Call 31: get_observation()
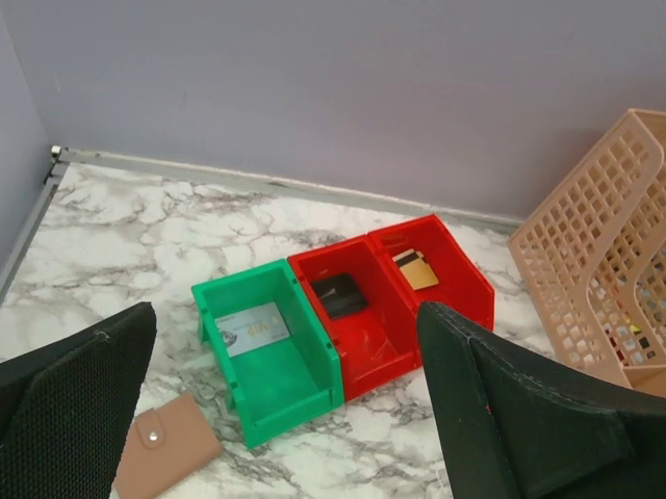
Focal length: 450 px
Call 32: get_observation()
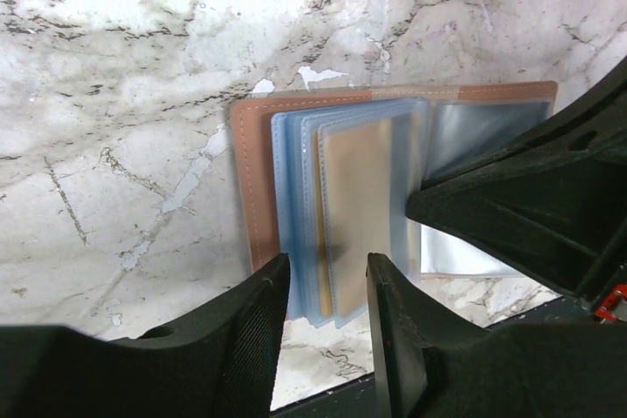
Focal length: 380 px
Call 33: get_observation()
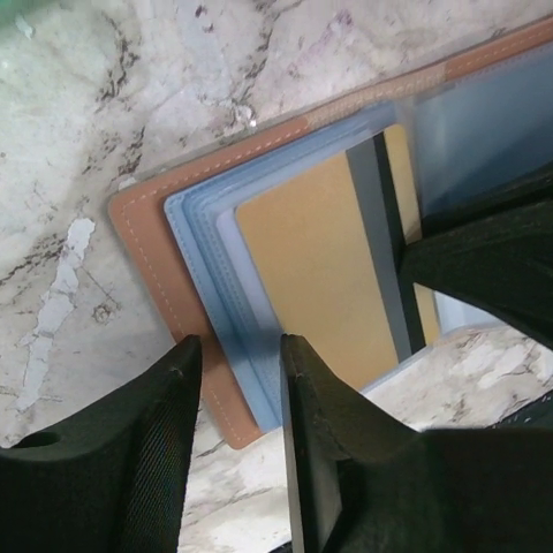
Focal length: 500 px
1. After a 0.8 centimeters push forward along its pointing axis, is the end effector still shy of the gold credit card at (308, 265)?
yes
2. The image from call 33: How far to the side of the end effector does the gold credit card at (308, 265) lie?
right: 2.0 centimeters
